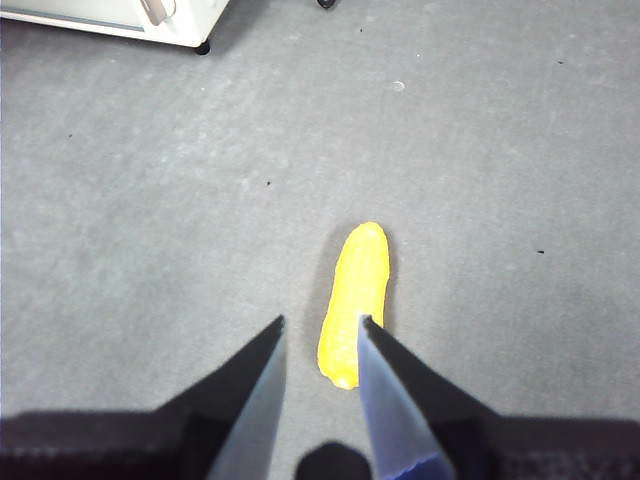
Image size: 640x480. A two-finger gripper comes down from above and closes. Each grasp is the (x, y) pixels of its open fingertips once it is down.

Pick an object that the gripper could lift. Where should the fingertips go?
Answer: [[318, 296], [396, 312]]

